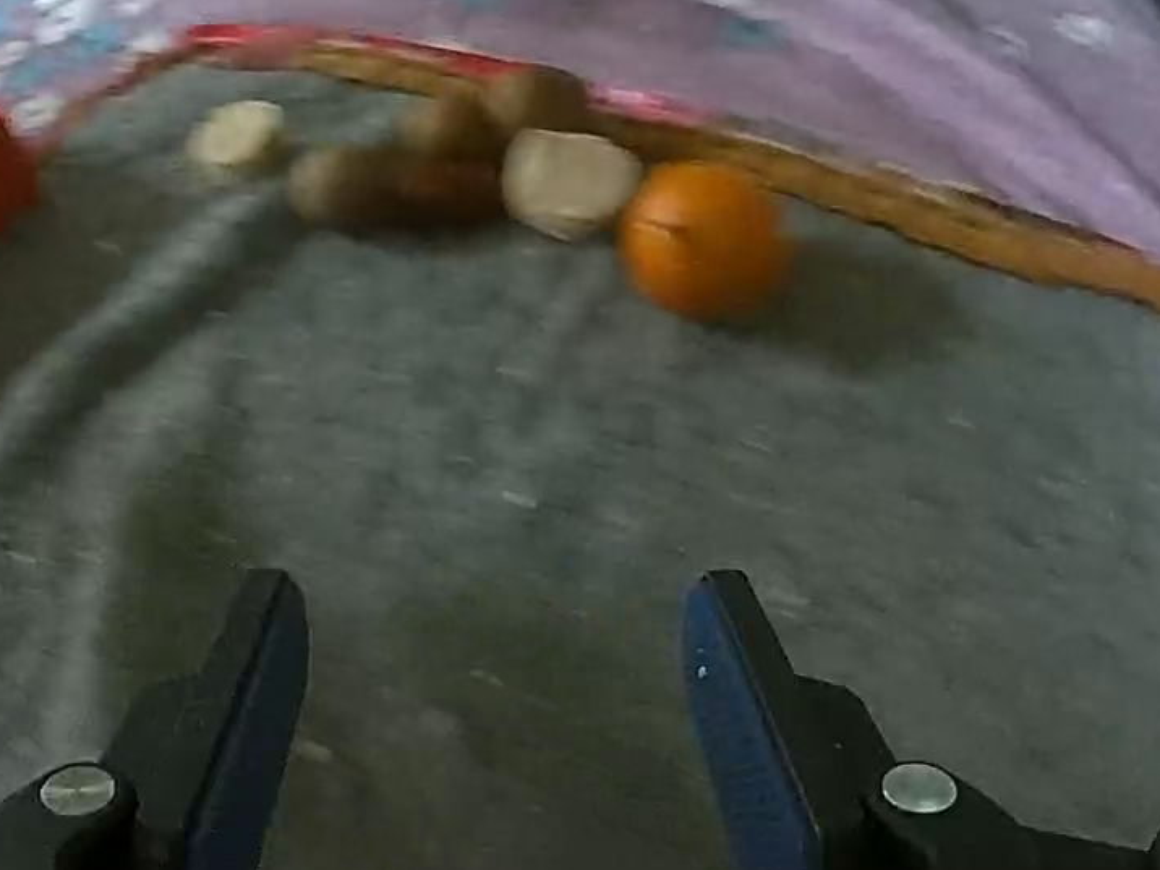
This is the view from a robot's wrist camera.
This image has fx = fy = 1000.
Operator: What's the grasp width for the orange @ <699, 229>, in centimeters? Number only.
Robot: 3.6
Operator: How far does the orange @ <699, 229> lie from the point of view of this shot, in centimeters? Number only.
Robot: 20.5
